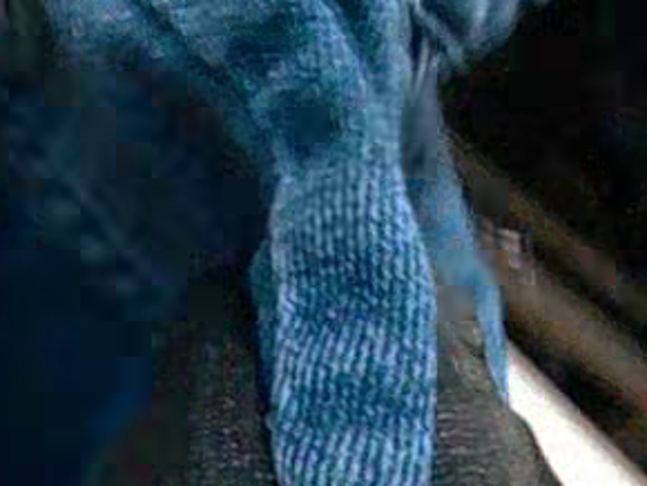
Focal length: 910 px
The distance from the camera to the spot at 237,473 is 62 millimetres.
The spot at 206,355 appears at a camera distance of 70 millimetres.
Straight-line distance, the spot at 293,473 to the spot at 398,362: 11 millimetres.
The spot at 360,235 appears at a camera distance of 69 millimetres.
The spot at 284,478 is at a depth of 62 millimetres.
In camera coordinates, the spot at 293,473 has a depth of 62 millimetres.
